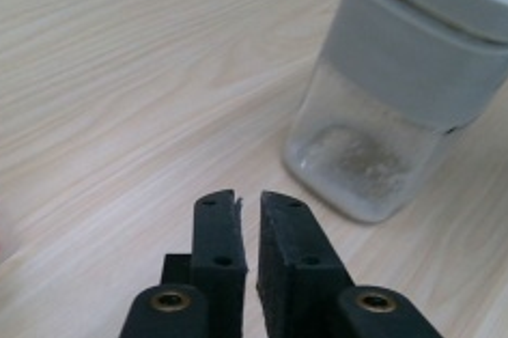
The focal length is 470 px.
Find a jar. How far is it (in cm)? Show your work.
Position in the image: (407, 93)
Edges: (341, 7), (478, 115)
Apparent size = √((478 − 341)² + (115 − 7)²) = 174 px
Physical size ≈ 7.3 cm
Distance from the camera = focal length × physical size / apparent size = 470 × 7.3 / 174 = 19.7 cm
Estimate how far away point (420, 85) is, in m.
0.19
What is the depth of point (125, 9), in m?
0.34
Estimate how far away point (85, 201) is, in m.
0.22
